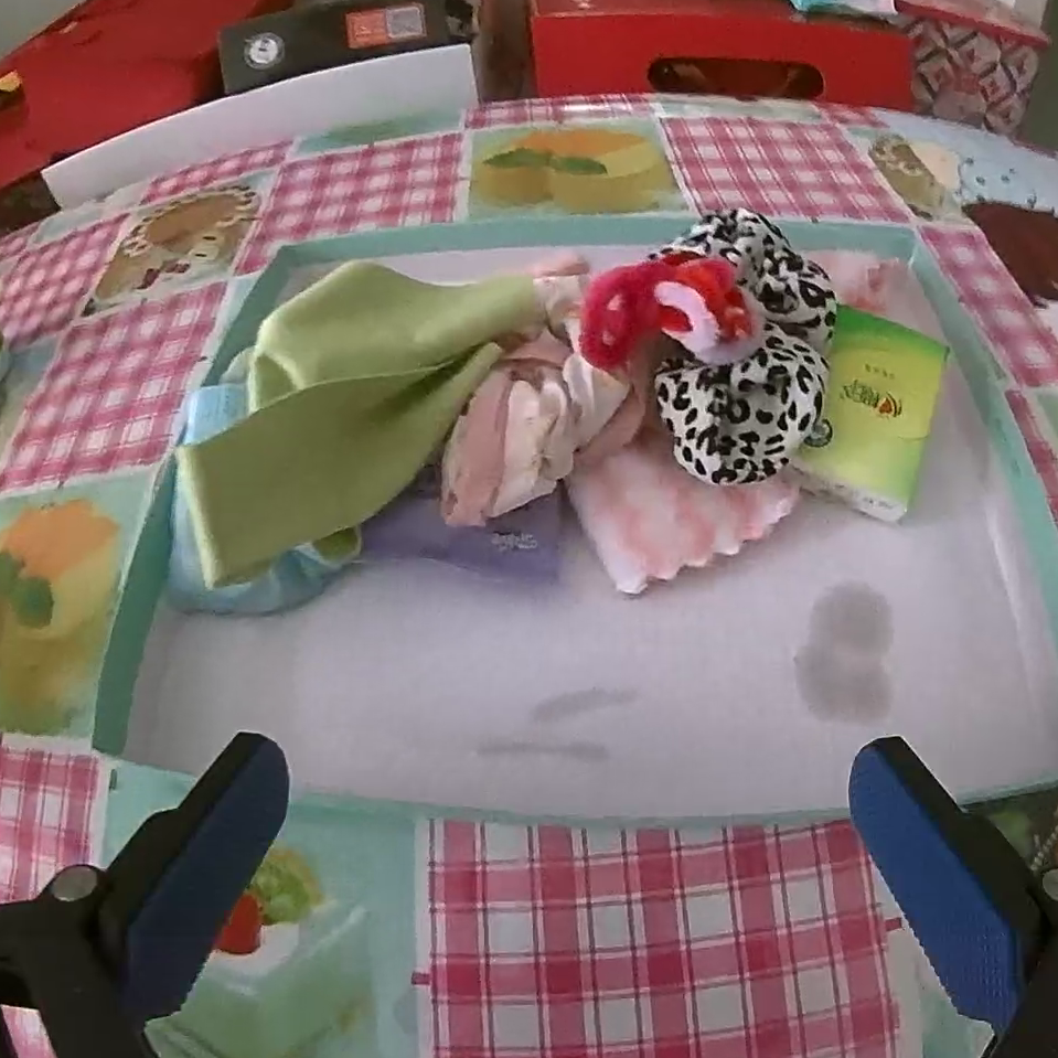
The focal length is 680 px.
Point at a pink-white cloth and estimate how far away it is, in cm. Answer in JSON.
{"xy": [672, 523], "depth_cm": 19.4}
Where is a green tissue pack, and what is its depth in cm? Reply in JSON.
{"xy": [878, 413], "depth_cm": 19.4}
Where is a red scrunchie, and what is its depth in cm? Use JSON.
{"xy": [638, 302], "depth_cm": 17.1}
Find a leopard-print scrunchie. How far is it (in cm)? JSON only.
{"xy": [756, 382], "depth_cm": 17.8}
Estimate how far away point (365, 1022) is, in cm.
14.1
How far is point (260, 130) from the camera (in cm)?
42.0
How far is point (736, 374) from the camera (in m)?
0.179
